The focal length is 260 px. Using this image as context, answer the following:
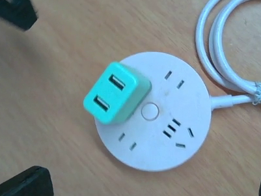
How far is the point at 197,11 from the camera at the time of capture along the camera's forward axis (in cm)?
23.0

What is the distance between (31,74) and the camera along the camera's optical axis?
0.276 metres

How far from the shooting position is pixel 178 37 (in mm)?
235

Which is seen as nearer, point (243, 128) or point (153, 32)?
point (243, 128)

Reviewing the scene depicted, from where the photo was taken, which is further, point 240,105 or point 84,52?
point 84,52

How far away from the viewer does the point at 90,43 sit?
0.258 metres

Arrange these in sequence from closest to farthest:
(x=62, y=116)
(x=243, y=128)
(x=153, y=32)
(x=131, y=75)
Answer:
(x=131, y=75), (x=243, y=128), (x=153, y=32), (x=62, y=116)

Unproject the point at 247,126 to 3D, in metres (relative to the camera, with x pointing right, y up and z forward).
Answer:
(0.104, -0.026, 0.219)

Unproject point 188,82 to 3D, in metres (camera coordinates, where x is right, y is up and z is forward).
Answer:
(0.047, 0.013, 0.204)

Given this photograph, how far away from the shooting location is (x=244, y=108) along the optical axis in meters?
0.220

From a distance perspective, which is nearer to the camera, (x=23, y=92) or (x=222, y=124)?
(x=222, y=124)

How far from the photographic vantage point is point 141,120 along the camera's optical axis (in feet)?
0.706

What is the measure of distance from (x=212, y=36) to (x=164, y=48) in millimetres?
45

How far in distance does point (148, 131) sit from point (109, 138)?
36 millimetres

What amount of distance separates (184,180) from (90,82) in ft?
0.428

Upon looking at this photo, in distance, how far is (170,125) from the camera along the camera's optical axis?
20.9 cm

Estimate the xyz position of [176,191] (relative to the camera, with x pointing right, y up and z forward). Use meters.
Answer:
(0.043, -0.088, 0.237)

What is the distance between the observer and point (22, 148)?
280 mm

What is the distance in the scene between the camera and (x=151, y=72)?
0.212 meters

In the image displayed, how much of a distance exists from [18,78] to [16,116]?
0.041 metres

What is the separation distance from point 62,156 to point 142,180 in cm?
8.6

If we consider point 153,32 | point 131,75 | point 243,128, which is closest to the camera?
point 131,75
